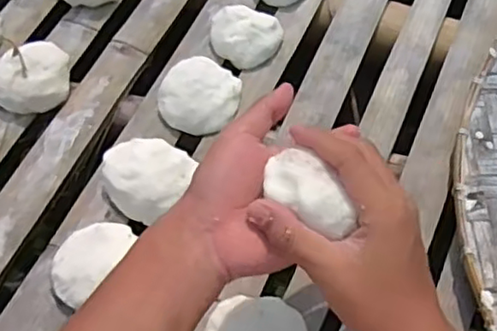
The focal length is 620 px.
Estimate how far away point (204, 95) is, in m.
0.640
